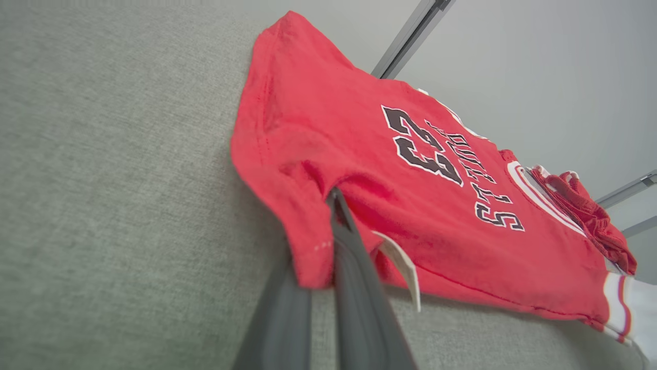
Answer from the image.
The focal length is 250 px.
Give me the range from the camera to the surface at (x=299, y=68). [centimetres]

around 23.4 cm

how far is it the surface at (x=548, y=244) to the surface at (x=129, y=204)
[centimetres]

around 35.8 cm

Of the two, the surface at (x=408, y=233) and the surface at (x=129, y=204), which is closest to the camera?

the surface at (x=129, y=204)

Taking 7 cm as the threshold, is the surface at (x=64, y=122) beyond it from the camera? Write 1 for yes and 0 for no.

1

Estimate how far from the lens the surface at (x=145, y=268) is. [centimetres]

around 9.4 cm

